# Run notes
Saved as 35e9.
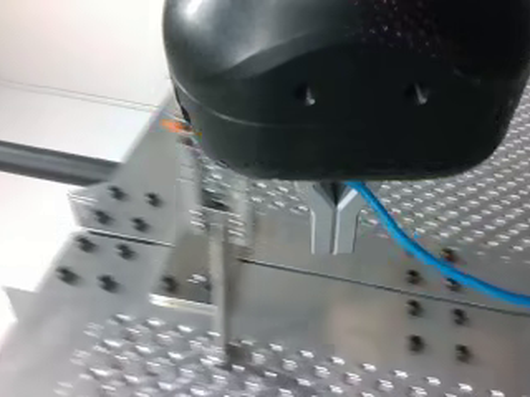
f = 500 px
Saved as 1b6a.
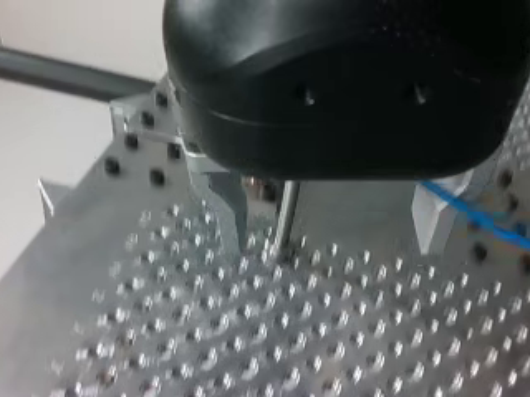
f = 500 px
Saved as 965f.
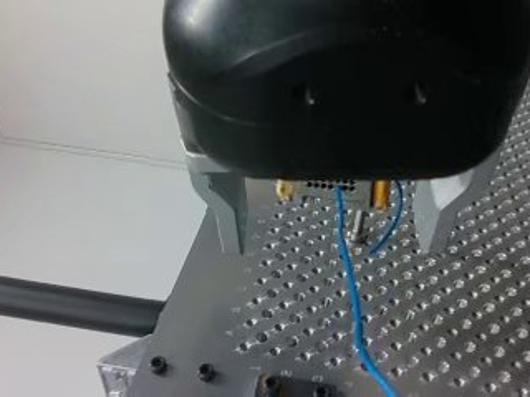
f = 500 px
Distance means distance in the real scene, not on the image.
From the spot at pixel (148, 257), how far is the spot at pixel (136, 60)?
0.568 m or so.
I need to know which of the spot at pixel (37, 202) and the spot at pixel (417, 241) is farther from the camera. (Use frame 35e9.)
That would be the spot at pixel (37, 202).
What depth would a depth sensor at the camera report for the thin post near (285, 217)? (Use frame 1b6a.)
Looks like 0.279 m.
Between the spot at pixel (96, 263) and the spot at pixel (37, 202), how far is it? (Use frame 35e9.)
1.168 m or so.
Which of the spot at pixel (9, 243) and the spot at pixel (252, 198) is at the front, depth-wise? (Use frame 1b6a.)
The spot at pixel (252, 198) is nearer the lens.
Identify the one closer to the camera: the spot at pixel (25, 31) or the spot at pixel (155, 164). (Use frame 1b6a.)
It's the spot at pixel (155, 164).
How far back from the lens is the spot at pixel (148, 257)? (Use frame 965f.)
Around 1.370 m.
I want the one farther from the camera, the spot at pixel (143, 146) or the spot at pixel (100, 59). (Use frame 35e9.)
The spot at pixel (100, 59), I'd say.
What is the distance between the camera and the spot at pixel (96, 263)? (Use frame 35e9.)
I'd say 0.369 m.
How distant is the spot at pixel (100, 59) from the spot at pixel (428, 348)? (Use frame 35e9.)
I get 1.610 m.
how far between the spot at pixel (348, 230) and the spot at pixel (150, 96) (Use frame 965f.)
Estimated: 1.238 m.
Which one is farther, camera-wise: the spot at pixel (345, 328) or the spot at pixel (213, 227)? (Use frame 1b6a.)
The spot at pixel (213, 227) is farther.
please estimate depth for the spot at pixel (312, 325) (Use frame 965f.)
The spot at pixel (312, 325) sits about 0.351 m away.
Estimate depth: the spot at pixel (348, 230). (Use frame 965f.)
About 0.431 m.
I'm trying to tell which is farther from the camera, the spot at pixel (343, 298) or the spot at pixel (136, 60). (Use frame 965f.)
Probably the spot at pixel (136, 60).
